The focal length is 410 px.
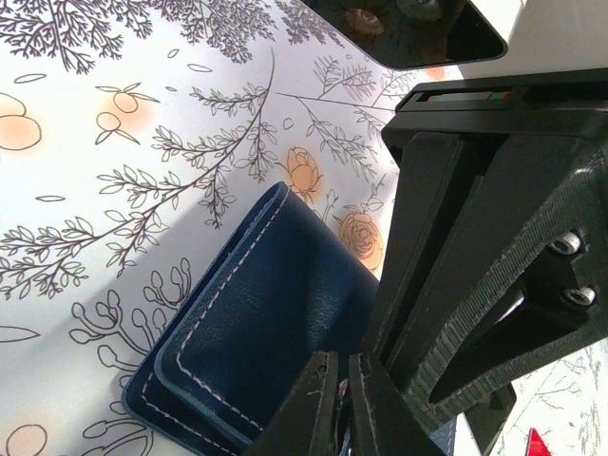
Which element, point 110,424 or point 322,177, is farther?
point 322,177

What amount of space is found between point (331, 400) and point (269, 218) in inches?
2.76

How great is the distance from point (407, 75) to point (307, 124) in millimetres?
110

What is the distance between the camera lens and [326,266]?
5.32 inches

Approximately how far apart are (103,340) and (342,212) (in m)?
0.101

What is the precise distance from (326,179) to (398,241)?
70 mm

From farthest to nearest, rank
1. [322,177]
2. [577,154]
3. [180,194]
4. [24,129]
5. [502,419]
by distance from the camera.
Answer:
1. [502,419]
2. [322,177]
3. [180,194]
4. [24,129]
5. [577,154]

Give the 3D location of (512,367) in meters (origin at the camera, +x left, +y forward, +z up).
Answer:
(-0.056, 0.106, -0.038)

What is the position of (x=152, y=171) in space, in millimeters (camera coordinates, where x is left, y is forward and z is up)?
(44, 124, 17)

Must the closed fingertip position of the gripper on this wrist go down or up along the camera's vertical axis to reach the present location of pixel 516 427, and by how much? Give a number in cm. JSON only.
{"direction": "down", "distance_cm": 7.5}

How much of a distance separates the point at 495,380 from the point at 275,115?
12.1cm

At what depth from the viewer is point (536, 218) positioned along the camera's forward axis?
0.272ft

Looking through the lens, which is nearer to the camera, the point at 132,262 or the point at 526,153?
the point at 526,153

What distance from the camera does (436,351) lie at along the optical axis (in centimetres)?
9.1

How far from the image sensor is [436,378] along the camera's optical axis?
0.095 m

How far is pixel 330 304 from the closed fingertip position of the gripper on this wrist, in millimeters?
36

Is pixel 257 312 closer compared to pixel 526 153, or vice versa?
pixel 526 153

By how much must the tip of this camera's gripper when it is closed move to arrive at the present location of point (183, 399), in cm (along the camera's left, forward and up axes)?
(3.8, 0.5, -0.6)

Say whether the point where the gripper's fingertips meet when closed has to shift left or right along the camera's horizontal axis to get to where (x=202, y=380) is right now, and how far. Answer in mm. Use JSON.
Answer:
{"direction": "left", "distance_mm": 33}

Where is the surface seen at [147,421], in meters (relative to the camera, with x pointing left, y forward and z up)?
(0.037, 0.102, -0.047)

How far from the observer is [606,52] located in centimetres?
9.2

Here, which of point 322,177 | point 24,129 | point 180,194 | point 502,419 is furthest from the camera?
point 502,419

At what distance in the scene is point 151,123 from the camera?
0.129 metres

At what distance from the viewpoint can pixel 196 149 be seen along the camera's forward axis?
13.6 centimetres

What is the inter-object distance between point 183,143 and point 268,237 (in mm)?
41

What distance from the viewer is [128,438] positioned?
10.0 centimetres

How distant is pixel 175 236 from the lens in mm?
123
